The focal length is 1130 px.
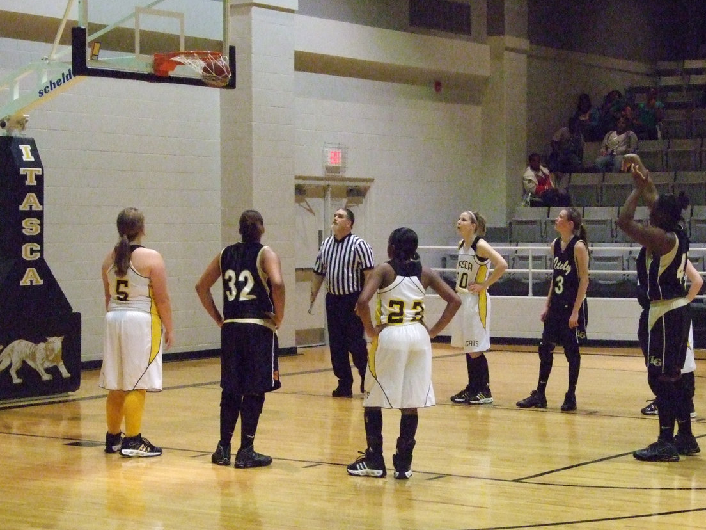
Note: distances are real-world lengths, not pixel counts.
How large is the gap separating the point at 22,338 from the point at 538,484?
5.40 meters

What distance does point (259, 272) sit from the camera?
7236 mm

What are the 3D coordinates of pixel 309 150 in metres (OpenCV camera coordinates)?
(-0.59, -1.58, 15.54)

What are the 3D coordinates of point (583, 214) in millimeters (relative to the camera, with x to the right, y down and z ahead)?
(3501, -762, 17144)

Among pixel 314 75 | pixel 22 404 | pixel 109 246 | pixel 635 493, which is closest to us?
pixel 635 493

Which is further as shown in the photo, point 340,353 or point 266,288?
point 340,353

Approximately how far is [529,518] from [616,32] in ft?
55.6

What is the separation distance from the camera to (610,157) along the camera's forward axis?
59.7 ft

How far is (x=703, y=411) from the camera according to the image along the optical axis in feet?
32.2

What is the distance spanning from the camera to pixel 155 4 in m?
10.2

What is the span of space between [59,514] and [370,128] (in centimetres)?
1105

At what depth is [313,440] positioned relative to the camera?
834 cm

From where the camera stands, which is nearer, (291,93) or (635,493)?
(635,493)

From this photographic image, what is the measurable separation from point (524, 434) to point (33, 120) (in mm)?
6800

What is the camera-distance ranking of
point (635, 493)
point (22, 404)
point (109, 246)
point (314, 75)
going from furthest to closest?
point (314, 75), point (109, 246), point (22, 404), point (635, 493)

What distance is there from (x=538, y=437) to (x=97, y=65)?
4796 millimetres

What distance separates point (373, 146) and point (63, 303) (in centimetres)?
698

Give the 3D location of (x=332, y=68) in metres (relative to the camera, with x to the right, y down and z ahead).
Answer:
(-0.28, -2.77, 15.97)

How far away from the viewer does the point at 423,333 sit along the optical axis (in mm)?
6764

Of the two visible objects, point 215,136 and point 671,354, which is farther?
point 215,136

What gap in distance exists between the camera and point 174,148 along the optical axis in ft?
45.6

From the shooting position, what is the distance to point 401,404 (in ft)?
21.9

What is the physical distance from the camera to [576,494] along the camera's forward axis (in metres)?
6.48
